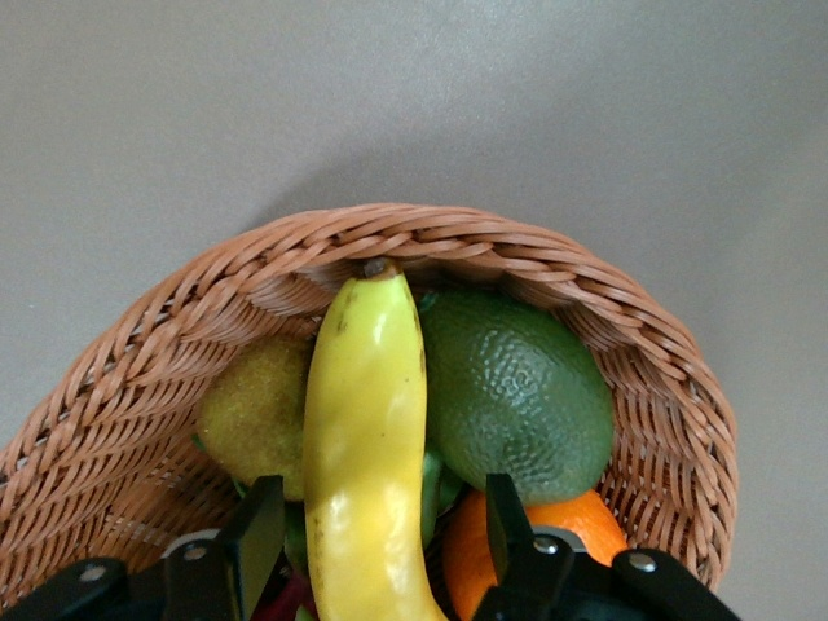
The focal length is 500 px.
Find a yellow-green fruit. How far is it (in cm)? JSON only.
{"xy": [251, 408], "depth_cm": 16.7}
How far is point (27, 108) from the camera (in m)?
0.195
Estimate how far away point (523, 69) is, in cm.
19.8
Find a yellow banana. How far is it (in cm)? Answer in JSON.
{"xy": [364, 446], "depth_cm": 13.6}
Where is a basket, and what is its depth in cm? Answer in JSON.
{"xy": [105, 475], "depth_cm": 19.8}
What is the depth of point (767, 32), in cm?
19.8
